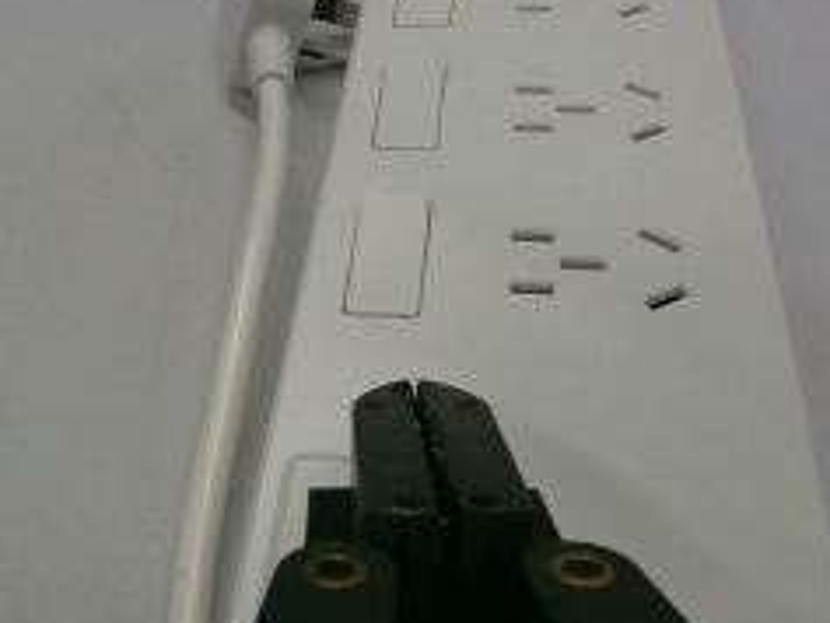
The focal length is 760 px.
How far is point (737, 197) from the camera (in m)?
0.142
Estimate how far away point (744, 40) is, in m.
0.206
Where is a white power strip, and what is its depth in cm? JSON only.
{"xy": [537, 267], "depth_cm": 13.7}
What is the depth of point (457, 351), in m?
0.129
